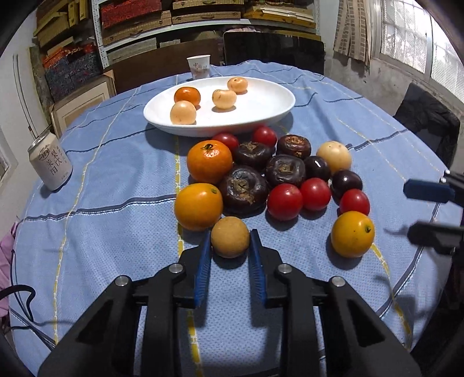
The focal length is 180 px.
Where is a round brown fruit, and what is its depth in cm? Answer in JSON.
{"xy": [229, 233], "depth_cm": 11.4}
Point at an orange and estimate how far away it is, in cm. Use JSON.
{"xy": [208, 159], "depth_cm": 15.5}
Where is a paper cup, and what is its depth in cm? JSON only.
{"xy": [199, 64], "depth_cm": 43.0}
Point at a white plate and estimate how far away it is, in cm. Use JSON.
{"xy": [266, 102], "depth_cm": 29.8}
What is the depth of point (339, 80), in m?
1.230
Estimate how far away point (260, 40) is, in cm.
181.3
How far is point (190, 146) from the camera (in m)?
0.229
